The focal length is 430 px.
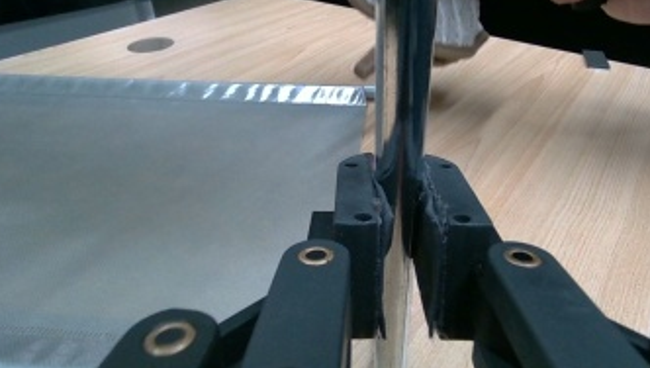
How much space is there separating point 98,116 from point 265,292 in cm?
24.0

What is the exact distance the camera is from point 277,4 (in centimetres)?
61.2

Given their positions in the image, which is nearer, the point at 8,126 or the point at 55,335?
the point at 55,335

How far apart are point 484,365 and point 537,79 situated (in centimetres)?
38.3

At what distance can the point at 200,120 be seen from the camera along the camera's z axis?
1.130ft

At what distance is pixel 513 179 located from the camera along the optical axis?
26.8 cm

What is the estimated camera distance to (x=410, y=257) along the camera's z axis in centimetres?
9.7

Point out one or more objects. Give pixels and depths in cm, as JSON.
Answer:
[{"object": "chrome corner post", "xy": [400, 49], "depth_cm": 7.5}]

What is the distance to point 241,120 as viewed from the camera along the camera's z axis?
13.48 inches

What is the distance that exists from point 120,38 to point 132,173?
0.980ft

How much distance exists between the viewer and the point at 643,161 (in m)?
0.28

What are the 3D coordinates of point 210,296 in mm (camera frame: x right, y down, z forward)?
(-54, 53, 207)

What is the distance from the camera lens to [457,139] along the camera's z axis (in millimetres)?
307

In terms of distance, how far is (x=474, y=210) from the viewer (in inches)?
3.16

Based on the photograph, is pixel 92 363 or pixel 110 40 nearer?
pixel 92 363

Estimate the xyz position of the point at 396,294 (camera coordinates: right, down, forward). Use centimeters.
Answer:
(1.7, 2.6, 10.0)

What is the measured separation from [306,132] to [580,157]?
19.7 cm

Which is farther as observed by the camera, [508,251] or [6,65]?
[6,65]
